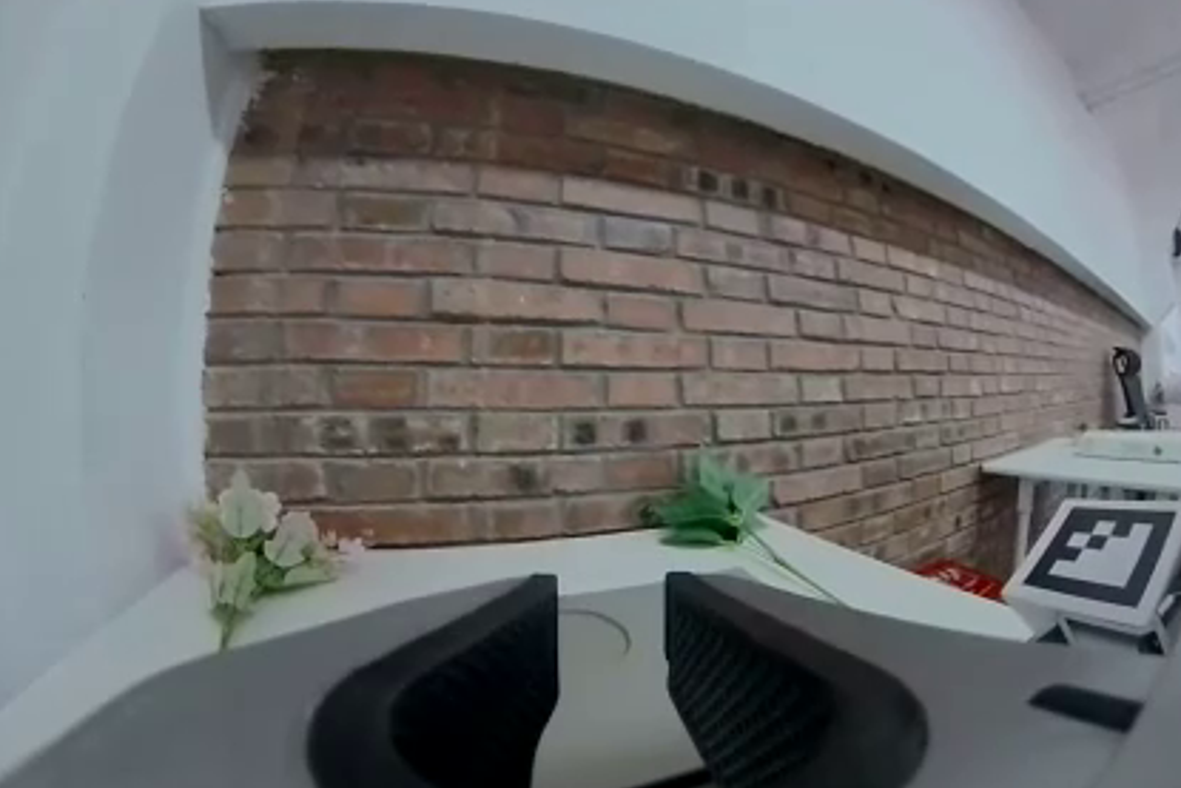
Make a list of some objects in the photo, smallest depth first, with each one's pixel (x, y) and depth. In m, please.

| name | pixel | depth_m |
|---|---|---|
| pale pink flower | [243, 510] | 0.334 |
| pale pink flower | [297, 539] | 0.359 |
| red object | [946, 570] | 0.815 |

